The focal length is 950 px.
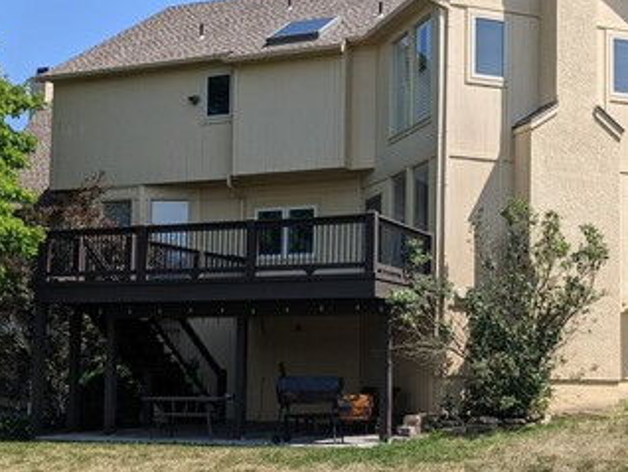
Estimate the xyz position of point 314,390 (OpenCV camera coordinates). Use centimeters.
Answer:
(2, 233, 1432)

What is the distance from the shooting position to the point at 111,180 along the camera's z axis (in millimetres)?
20637

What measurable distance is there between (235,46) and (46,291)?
6.84 metres

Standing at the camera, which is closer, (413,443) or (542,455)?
(542,455)

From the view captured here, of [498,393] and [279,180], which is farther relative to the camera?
[279,180]

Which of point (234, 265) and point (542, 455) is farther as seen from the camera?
point (234, 265)

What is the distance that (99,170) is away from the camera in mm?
20812

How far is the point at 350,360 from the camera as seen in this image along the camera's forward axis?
1769cm

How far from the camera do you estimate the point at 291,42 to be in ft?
63.3

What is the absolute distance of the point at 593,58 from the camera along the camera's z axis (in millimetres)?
16509

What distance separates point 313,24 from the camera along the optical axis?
19830 mm

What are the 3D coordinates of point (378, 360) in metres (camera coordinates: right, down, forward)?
(1.16, 2.25, 17.10)

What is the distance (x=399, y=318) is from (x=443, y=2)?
5.51 meters

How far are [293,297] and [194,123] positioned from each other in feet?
22.4

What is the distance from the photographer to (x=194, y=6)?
23502mm

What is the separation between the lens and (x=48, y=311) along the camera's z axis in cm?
1695

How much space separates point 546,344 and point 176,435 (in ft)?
20.1

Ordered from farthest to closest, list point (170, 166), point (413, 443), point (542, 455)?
1. point (170, 166)
2. point (413, 443)
3. point (542, 455)

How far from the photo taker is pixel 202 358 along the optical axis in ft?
62.4

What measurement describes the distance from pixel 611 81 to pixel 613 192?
2323 mm

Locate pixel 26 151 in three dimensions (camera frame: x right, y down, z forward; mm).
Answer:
(-4733, -1391, 15997)

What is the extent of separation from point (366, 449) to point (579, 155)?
6.51 m

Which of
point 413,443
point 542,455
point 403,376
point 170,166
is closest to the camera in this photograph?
point 542,455
